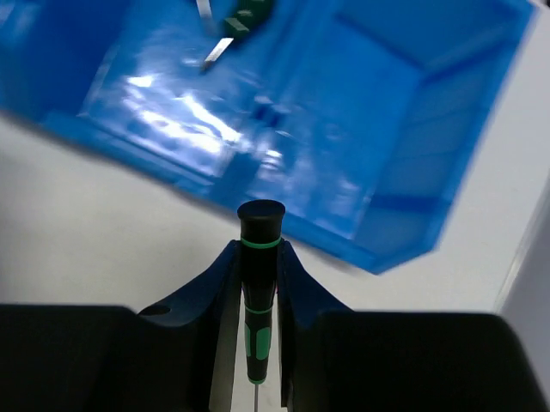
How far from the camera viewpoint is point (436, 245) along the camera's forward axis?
25.1cm

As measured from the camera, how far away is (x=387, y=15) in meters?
0.304

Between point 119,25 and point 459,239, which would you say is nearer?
point 119,25

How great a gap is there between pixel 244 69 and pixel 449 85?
19.3cm

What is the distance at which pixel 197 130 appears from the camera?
0.308m

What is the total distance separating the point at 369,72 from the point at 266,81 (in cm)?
10.6

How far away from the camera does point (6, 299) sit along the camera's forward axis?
287mm

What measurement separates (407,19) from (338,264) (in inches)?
9.42

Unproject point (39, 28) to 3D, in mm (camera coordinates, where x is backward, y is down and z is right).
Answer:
(-200, -109, -141)

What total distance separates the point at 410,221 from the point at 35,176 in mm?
320

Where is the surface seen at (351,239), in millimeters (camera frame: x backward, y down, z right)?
(-345, 29, 78)

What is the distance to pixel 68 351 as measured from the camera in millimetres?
31

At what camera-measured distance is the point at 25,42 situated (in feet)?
0.635

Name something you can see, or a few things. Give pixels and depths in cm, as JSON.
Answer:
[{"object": "black-green screwdriver", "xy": [259, 225], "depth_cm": 12.2}]

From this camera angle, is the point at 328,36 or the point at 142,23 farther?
the point at 328,36

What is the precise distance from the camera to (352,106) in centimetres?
33.7

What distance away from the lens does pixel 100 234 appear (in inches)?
11.77

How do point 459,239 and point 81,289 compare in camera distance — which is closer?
point 81,289
